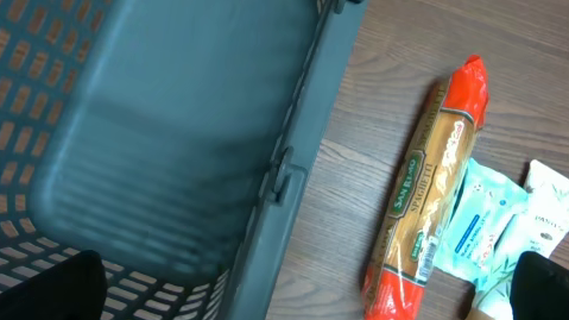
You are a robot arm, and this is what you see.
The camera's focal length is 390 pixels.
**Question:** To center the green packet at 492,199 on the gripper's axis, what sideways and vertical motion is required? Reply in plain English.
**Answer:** To line the gripper up with the green packet at 492,199 in its own frame, it should move 209 millimeters to the right and 176 millimeters down.

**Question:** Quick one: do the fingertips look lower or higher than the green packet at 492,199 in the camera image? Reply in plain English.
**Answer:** In the camera image, the fingertips appear lower than the green packet at 492,199.

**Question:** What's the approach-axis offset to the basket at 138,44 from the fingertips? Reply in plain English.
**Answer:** Only counting the approach direction, the basket at 138,44 is forward of the fingertip plane by 373 millimeters.

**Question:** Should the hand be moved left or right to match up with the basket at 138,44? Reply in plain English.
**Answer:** Compared with the jaws, the basket at 138,44 is off to the left.

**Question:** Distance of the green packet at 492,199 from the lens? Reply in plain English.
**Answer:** From the look of it, the green packet at 492,199 is 424 millimeters from the camera.

